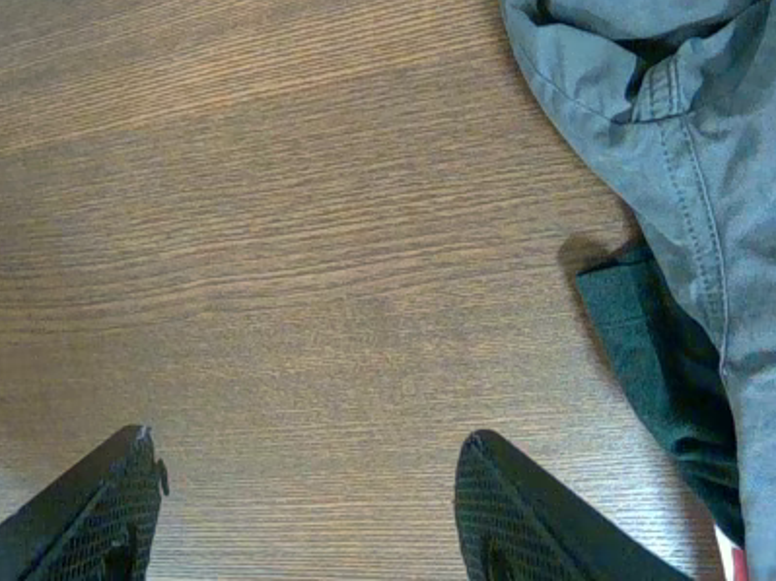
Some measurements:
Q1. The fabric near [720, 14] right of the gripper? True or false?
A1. True

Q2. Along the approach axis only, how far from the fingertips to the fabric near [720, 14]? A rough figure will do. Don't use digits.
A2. Eighteen centimetres

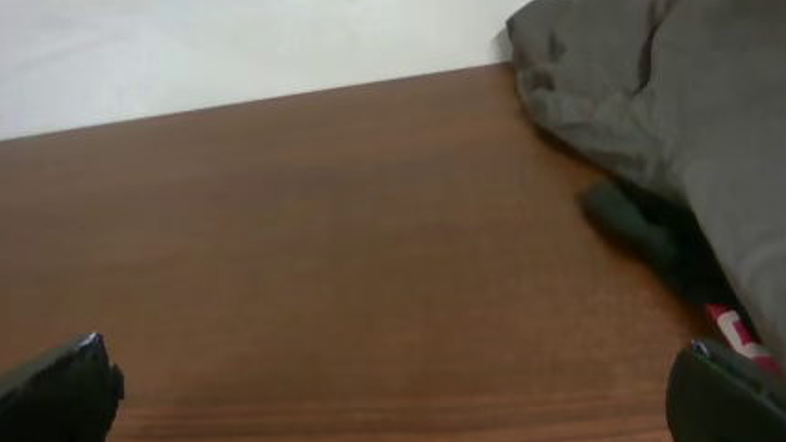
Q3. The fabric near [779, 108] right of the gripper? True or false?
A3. True

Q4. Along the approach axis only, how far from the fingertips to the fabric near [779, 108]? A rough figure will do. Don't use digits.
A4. Twenty-seven centimetres

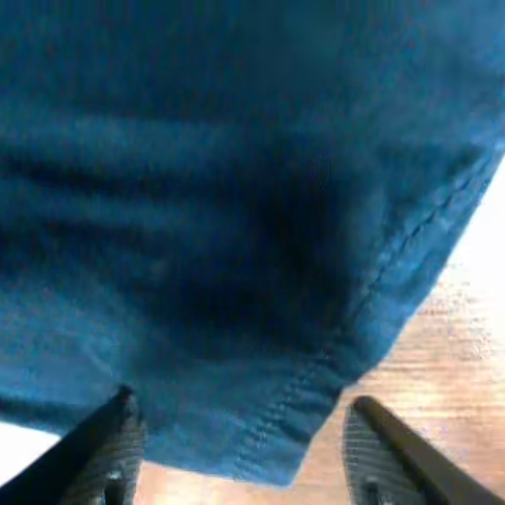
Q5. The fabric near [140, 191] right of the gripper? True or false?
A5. False

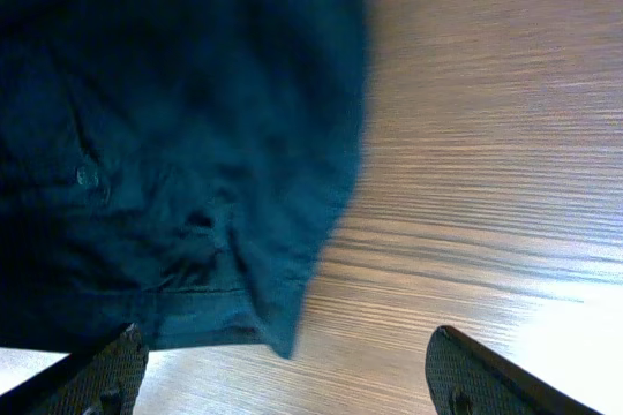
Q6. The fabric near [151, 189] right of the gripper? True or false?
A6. False

